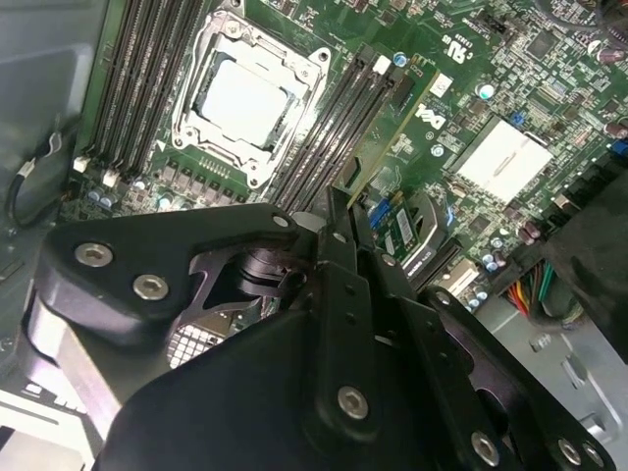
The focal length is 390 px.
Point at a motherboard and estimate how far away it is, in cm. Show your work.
Location: (454, 113)
Endpoints: (95, 65), (582, 173)
Size in pixels = sqrt((582 - 95)^2 + (173 - 65)^2) = 499 px
True size: about 31.8 cm
Depth = focal length * true size / size in pixels = 390 * 31.8 / 499 = 24.9 cm
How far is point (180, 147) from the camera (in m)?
0.26
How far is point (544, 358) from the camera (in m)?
0.25
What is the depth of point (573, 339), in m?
0.24
